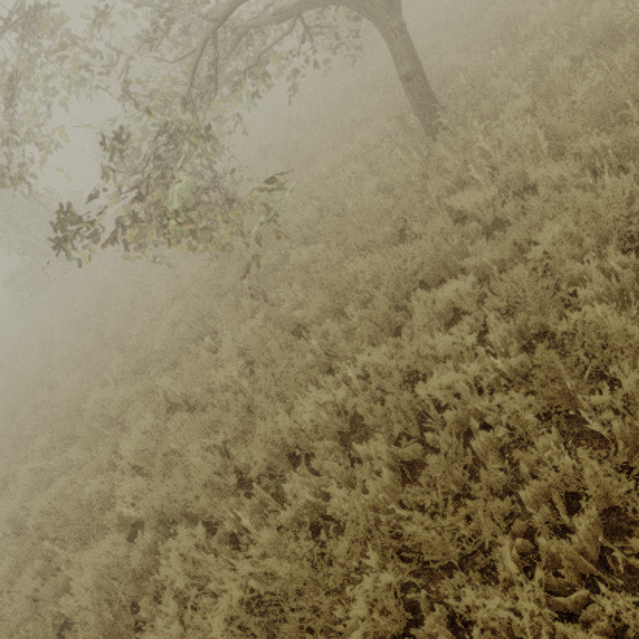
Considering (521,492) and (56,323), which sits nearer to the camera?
(521,492)

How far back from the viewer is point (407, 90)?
8090 millimetres

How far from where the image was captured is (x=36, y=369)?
14.9 meters

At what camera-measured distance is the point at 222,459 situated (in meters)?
5.68

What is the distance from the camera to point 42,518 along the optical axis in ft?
24.2

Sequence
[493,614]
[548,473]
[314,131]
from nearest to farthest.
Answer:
[493,614]
[548,473]
[314,131]

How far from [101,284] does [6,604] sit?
11.5 metres

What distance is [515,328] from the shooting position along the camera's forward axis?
4.87 meters

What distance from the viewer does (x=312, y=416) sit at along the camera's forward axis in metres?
5.24

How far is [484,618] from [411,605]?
727 mm

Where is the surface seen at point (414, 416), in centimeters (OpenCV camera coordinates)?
(83, 87, 468)

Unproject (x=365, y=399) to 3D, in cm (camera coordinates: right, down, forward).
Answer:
(44, 83, 537)

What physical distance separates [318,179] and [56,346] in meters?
10.1

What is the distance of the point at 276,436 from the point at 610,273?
3.52 m

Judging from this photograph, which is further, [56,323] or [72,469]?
[56,323]

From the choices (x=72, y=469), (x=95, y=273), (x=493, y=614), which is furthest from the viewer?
(x=95, y=273)

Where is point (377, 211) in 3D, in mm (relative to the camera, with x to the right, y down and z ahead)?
(862, -1708, 7906)

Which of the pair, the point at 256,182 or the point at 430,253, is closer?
the point at 430,253

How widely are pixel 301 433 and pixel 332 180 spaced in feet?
19.8

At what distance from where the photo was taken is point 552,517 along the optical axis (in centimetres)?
378

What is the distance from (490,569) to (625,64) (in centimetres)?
640

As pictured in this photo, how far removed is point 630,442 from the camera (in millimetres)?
3732

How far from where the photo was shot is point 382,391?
5.65 metres
